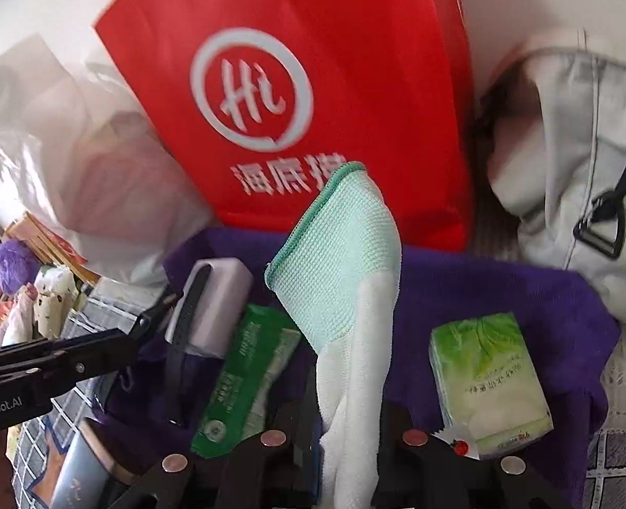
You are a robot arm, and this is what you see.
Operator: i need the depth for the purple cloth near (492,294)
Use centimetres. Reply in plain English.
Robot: Along the camera's viewing axis, the purple cloth near (492,294) is 17.4 cm out.
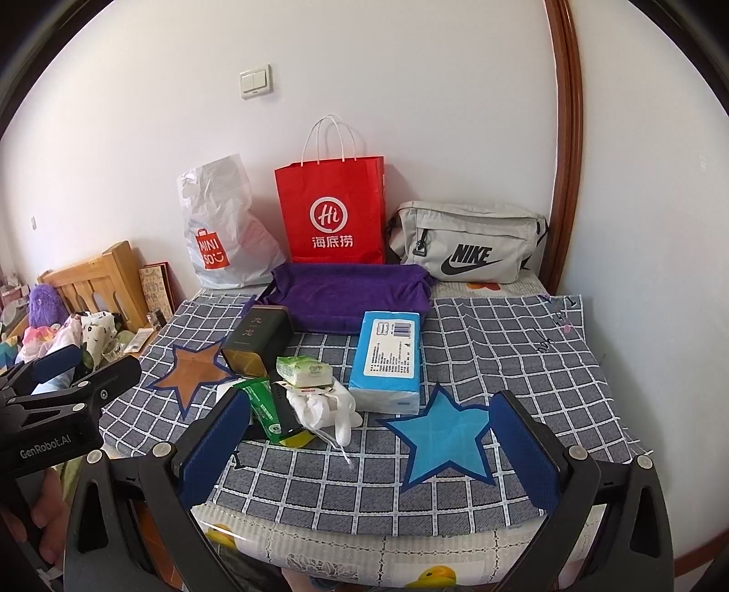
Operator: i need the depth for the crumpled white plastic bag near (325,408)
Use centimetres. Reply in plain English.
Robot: Along the camera's viewing axis, the crumpled white plastic bag near (325,408) is 29.9 cm out.
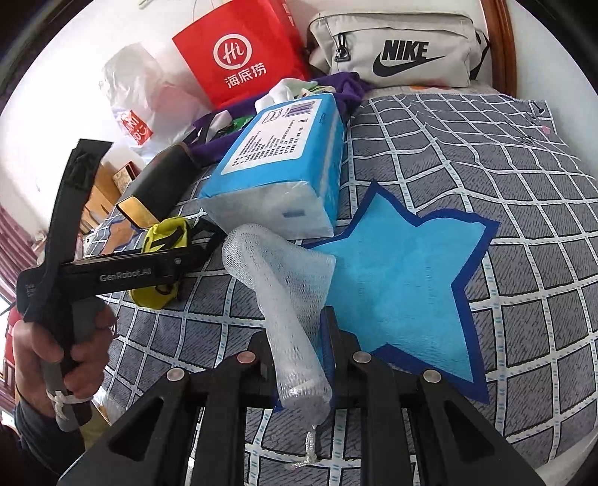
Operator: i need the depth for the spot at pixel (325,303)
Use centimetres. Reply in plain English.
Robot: Along the camera's viewing axis, the spot at pixel (325,303) is 13.1 cm out.
